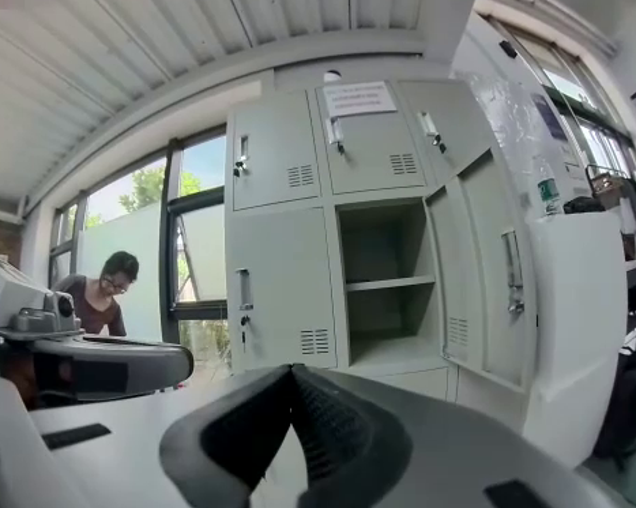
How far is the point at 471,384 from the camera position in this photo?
417mm

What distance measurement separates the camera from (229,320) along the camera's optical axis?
1.602 ft

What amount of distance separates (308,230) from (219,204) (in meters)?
1.157

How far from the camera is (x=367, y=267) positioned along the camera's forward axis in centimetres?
89.2

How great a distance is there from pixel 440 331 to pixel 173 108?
2.108m

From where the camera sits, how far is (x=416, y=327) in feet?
2.277

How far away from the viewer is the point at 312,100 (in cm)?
60.0

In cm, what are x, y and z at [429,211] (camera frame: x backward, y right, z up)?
(-51.4, 29.5, 11.2)

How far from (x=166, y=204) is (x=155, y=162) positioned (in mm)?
650

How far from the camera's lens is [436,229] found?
1.652 ft

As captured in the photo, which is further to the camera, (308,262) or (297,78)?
(297,78)

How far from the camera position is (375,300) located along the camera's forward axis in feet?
2.872

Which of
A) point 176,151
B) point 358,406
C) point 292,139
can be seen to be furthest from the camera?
point 176,151

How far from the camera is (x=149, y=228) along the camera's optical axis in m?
1.419

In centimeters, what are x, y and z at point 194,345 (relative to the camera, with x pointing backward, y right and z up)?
(-135.2, -96.2, -71.7)

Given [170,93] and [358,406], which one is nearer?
[358,406]

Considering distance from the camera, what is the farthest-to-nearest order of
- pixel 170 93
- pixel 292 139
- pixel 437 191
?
pixel 170 93 → pixel 292 139 → pixel 437 191

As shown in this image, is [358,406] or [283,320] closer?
[358,406]

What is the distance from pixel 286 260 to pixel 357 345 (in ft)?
1.271

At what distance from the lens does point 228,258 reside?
52.0 centimetres

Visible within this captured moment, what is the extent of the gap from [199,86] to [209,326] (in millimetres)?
1834

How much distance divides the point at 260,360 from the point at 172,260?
131.1 centimetres

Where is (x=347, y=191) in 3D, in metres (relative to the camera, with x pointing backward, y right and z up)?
(-0.541, 0.081, 0.167)
